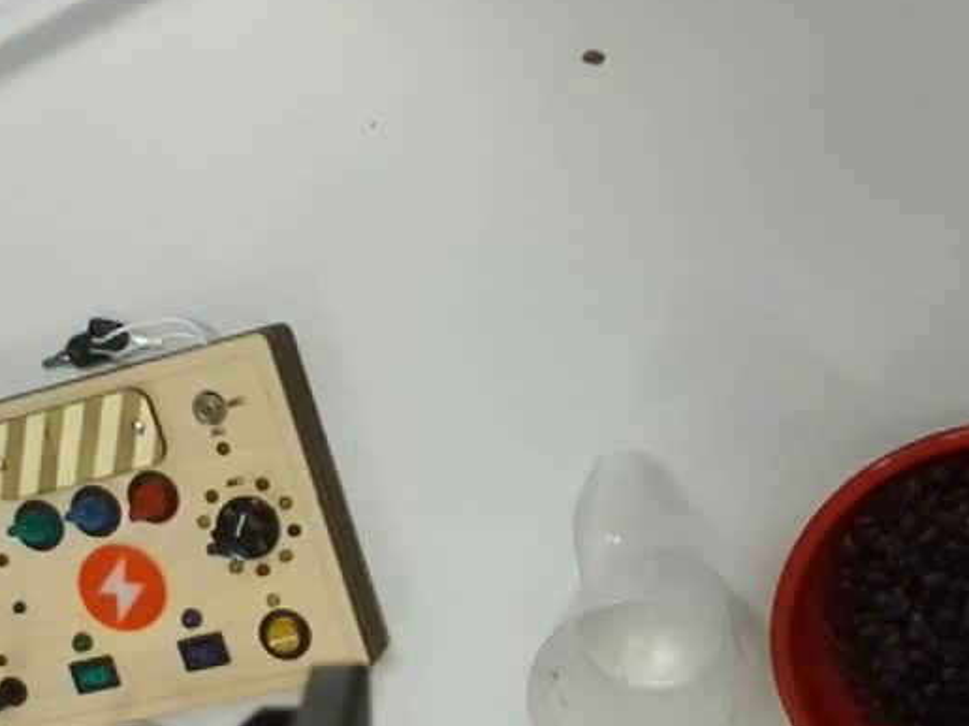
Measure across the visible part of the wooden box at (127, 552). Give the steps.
Actual span ~ 15.0 cm
Edge pixels: (79, 379), (172, 714)
Span in the image = sqrt((172 - 79)**2 + (714 - 379)**2) = 348 px
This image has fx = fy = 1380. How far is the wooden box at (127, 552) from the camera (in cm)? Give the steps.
Depth = focal length * actual span / span in the image = 1380 * 15.0 / 348 = 59.5 cm
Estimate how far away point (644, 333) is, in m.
0.54
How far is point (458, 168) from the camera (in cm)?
53.4
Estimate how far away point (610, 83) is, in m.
0.51
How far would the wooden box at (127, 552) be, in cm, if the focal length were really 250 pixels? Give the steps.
Depth = focal length * actual span / span in the image = 250 * 15.0 / 348 = 10.8 cm
